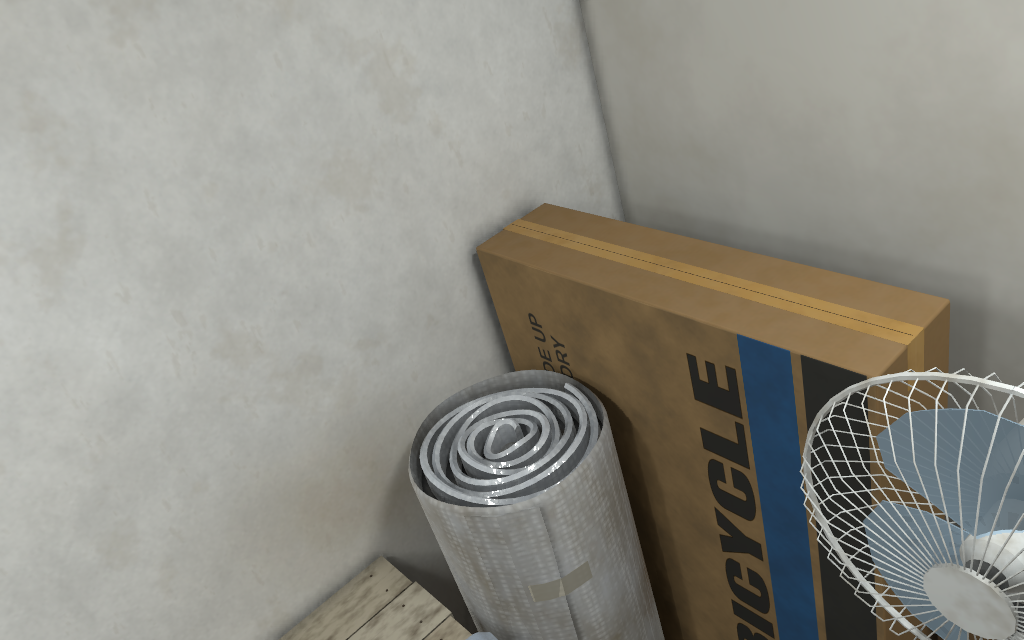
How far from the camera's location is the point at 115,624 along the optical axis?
140.7cm

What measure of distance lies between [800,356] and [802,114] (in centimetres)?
52.5

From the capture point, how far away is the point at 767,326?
3.970 ft

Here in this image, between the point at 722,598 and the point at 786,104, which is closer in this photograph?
the point at 786,104

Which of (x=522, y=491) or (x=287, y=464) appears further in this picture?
(x=287, y=464)

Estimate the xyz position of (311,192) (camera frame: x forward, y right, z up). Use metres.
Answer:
(1.432, -0.345, 0.219)

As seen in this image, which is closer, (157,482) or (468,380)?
(157,482)

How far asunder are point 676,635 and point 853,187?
3.636ft

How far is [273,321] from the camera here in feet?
4.755

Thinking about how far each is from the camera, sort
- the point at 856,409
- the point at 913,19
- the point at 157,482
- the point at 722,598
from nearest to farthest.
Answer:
the point at 856,409 → the point at 913,19 → the point at 157,482 → the point at 722,598

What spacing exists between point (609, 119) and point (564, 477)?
824mm

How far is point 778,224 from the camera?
1.630 meters

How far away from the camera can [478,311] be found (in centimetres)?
175.2

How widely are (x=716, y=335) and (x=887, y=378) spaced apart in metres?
0.472

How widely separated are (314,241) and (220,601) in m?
0.685

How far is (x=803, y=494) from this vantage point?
1.305 meters

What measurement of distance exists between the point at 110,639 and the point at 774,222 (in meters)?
1.419

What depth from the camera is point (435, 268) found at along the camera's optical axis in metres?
1.648

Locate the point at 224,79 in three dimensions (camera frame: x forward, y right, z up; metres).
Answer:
(1.287, -0.444, 0.372)

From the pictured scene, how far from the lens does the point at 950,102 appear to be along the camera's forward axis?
125.3 cm

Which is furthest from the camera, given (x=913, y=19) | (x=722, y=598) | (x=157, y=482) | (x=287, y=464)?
(x=722, y=598)

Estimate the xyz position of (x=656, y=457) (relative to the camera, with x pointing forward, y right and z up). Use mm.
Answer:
(1579, 274, -261)

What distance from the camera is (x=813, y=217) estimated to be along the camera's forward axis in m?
1.558
